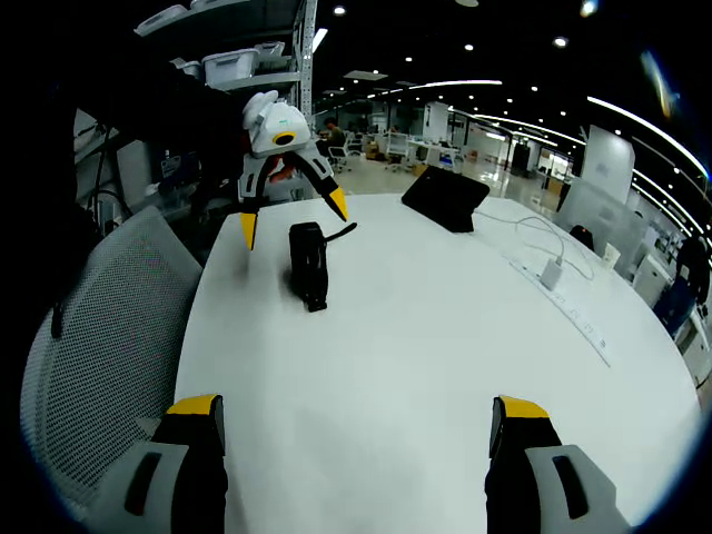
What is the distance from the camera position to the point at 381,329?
0.891ft

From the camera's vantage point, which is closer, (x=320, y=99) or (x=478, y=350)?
(x=478, y=350)

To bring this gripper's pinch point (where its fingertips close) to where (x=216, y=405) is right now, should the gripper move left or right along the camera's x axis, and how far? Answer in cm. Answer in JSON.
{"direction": "left", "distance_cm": 7.5}

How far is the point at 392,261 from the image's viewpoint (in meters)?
0.385

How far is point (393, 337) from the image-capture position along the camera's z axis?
0.263m

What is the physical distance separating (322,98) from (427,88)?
8.409 feet

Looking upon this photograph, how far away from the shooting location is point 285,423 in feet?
0.582

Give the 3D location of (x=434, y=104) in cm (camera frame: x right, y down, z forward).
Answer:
(173.0, -407.4, 404.1)

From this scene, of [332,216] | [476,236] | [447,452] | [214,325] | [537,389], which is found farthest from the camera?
[332,216]

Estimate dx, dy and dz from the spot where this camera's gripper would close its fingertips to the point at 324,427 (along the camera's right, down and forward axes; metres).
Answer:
(-0.034, 0.066, 0.052)

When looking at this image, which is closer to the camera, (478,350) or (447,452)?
(447,452)

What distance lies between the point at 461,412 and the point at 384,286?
0.200 m

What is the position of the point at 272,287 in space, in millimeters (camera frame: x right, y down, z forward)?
(-127, 8, 329)

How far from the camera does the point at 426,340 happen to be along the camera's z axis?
0.258m

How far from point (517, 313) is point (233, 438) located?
1.268 ft

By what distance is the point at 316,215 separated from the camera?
0.547 m

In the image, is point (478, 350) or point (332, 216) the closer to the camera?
point (478, 350)

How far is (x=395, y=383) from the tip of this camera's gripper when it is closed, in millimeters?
104

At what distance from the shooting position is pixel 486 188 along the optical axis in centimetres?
45.3

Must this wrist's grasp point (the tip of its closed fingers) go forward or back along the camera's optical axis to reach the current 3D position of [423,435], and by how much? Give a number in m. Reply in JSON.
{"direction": "forward", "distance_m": 0.046}

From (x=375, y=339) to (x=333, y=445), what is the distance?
12.7 cm

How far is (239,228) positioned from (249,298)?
0.268 meters

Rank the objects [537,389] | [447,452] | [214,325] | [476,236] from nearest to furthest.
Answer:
[447,452] → [537,389] → [214,325] → [476,236]

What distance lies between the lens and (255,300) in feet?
1.000

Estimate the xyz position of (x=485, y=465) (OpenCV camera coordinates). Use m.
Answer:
(0.113, 0.163, 0.139)

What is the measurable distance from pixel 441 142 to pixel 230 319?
5.231m

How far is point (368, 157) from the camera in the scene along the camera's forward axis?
4425 mm
